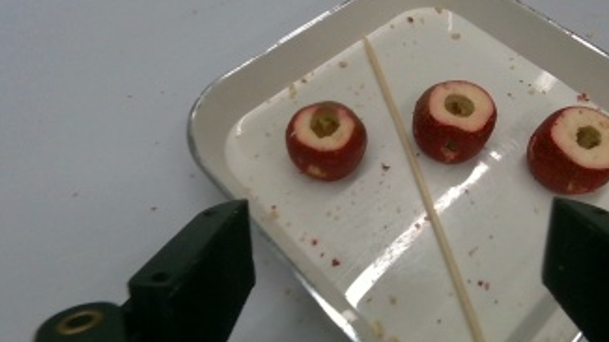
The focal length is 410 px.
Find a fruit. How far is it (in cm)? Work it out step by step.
Position in the image: (324, 142)
Edge pixels: (286, 141), (365, 141)
Size in the image = 365 - 286 = 79 px
True size: about 2.8 cm
Depth = focal length * true size / size in the image = 410 * 2.8 / 79 = 14.5 cm
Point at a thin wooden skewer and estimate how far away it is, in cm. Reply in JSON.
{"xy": [426, 204], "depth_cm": 14.7}
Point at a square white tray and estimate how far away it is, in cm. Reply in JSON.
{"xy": [232, 92], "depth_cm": 16.0}
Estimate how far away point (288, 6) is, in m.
0.204
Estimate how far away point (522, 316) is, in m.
0.130
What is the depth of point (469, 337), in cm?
12.7
